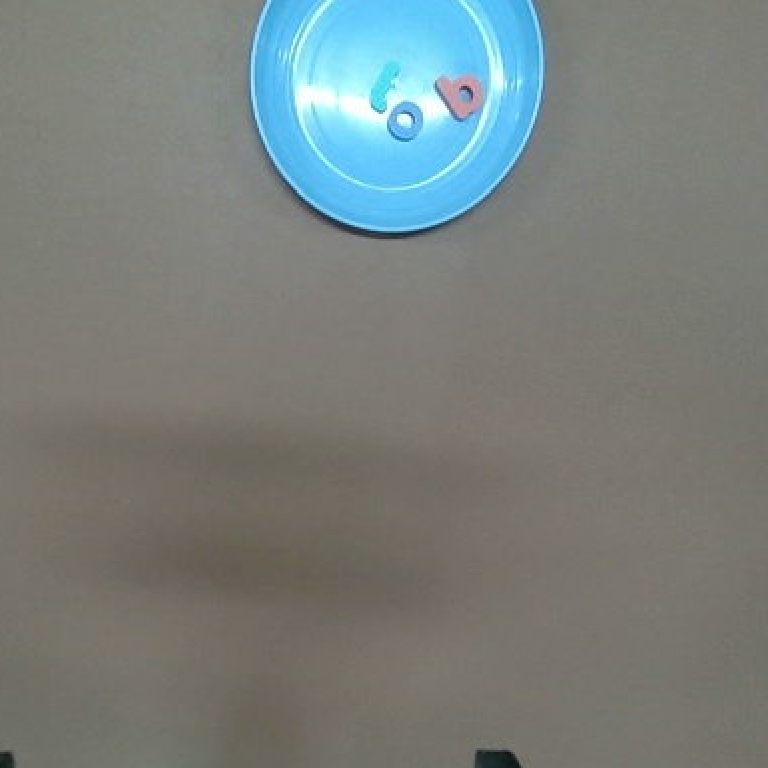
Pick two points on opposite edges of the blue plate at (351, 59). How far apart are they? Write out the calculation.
Real size ~ 19.3 cm
Opposite edges: (253, 108), (538, 108)
Size in pixels = 538 - 253 = 285 px
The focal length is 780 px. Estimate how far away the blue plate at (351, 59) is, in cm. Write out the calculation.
Depth = focal length * real size / size in pixels = 780 * 19.3 / 285 = 52.8 cm
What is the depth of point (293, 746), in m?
0.69
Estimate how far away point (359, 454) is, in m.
0.62
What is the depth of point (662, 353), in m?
0.59
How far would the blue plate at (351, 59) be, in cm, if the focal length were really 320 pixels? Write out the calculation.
Depth = focal length * real size / size in pixels = 320 * 19.3 / 285 = 21.7 cm
